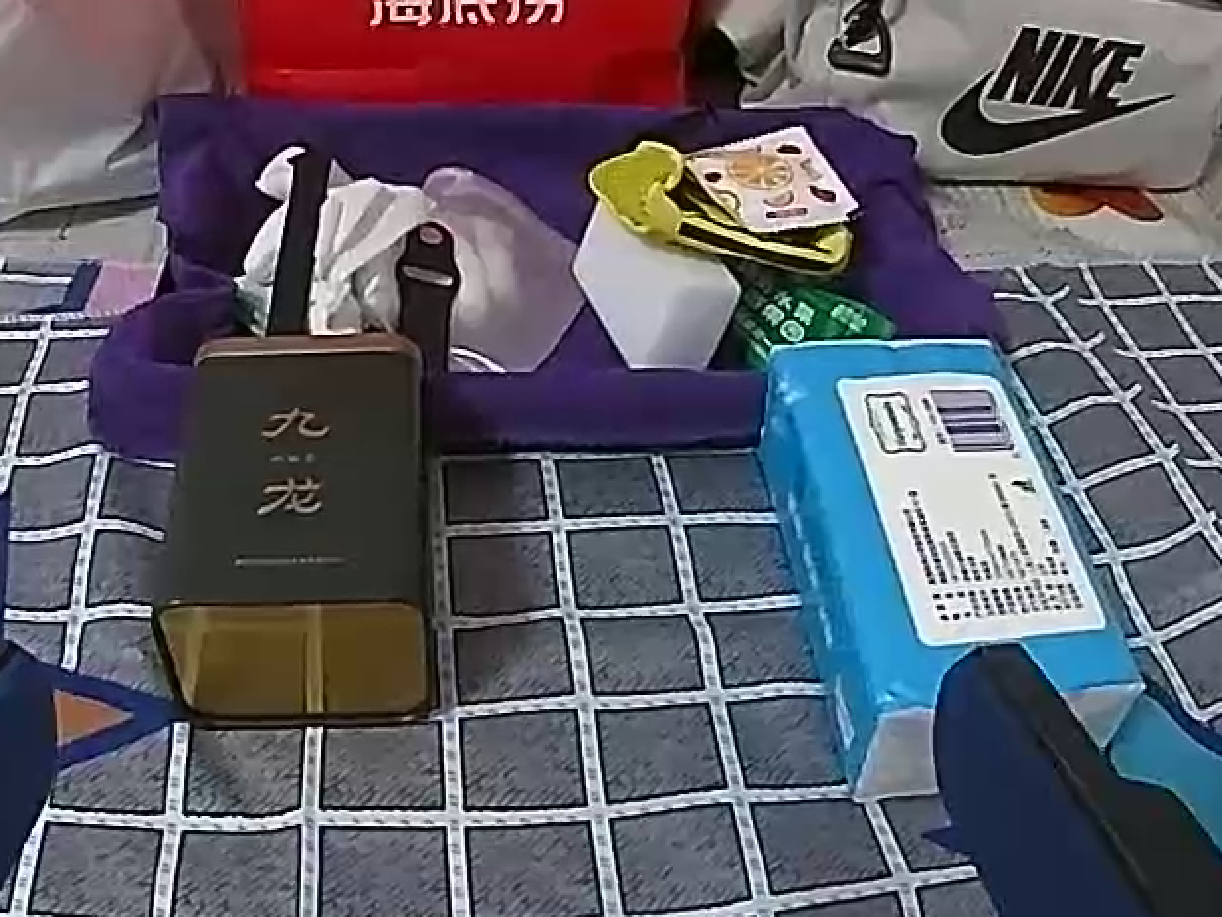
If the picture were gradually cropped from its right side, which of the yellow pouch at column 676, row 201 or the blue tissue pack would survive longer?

The yellow pouch

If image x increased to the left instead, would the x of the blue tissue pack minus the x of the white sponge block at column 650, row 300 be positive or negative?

Negative

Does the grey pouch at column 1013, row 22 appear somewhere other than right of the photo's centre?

No

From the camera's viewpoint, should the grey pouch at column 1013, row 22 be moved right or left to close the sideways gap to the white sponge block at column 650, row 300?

Left

